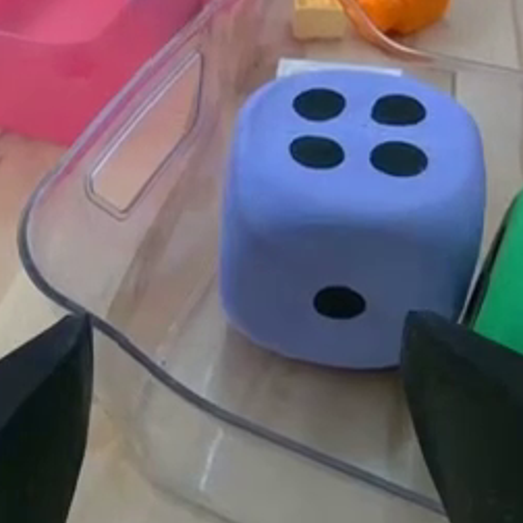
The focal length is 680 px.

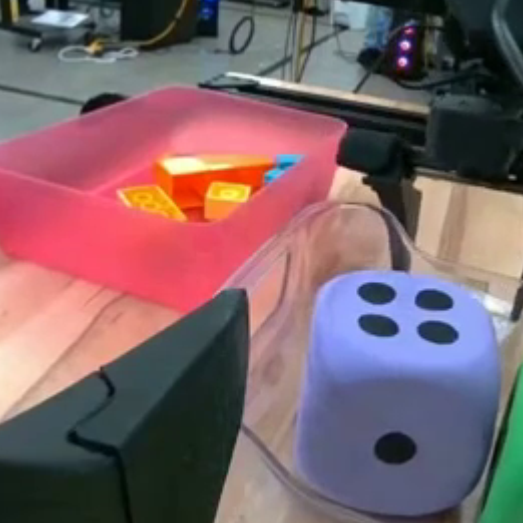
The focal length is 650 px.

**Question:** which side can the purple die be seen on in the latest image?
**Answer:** right

